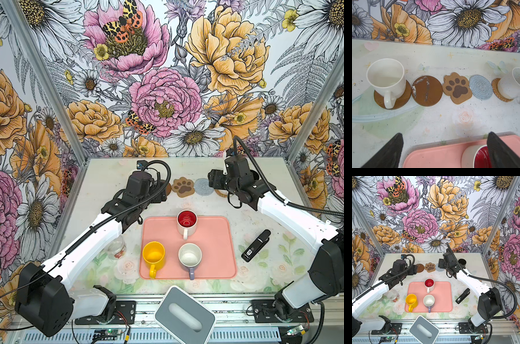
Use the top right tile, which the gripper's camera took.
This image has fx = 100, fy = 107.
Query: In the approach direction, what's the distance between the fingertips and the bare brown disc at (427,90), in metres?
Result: 0.243
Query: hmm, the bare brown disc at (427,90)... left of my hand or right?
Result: left
